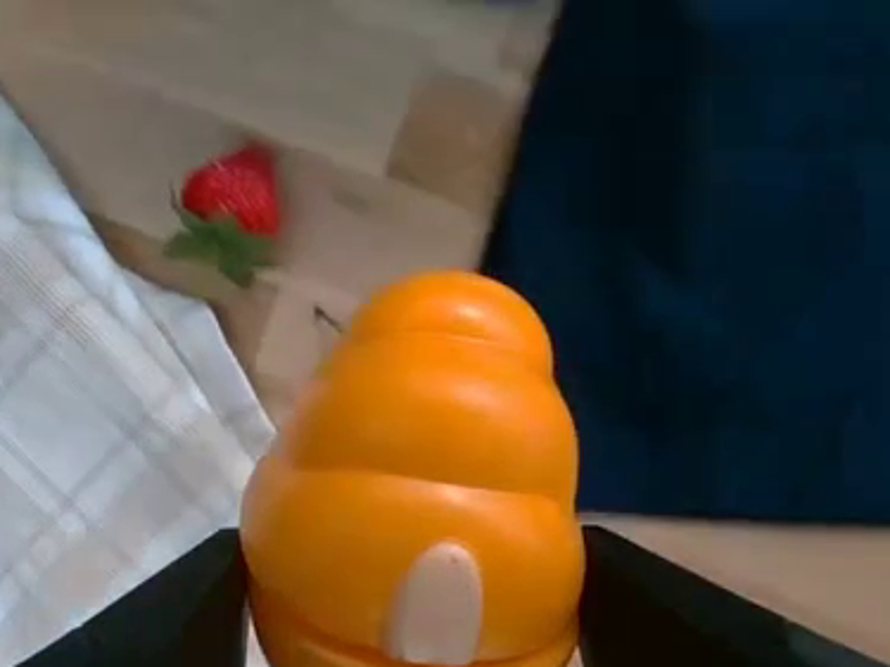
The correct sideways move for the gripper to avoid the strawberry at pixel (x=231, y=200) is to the right.
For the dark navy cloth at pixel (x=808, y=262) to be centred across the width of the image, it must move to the left.
